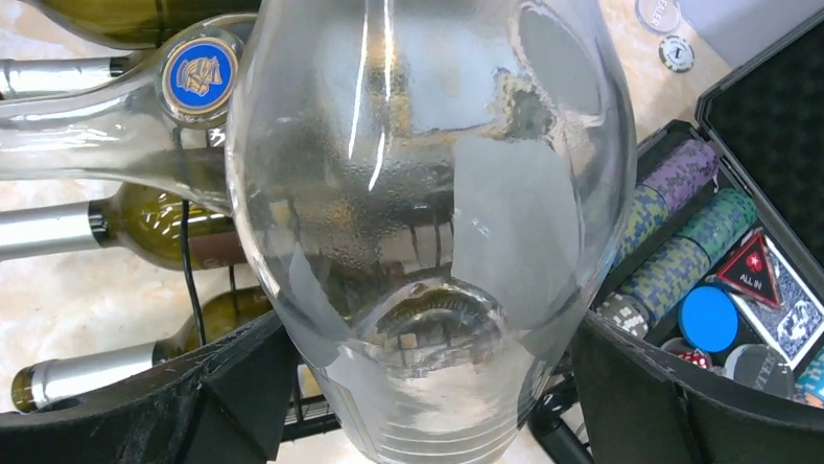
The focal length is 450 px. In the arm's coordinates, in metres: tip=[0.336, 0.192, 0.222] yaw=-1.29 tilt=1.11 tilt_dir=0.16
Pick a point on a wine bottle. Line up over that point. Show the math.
Wine bottle: pixel (131, 219)
Spot straight below the gripper: (372, 339)
Offset right in the picture ≈ -0.151 m
Offset up in the picture ≈ 0.065 m
Picture right, in the arm's axes = (cos(yaw), sin(yaw)) = (cos(-1.29), sin(-1.29)) = (0.277, -0.961)
Picture up, in the arm's axes = (-sin(yaw), cos(yaw)) = (0.961, 0.277)
Move = offset right · picture right + offset up · picture up = -0.151 · (0.277, -0.961) + 0.065 · (0.961, 0.277) = (0.021, 0.163) m
Goal = tip + move = (0.336, 0.192) + (0.021, 0.163) = (0.357, 0.355) m
Length of the move = √(0.021² + 0.163²) = 0.164 m
Lined up to begin with (within 0.02 m)? 0.164 ≥ 0.02, so no
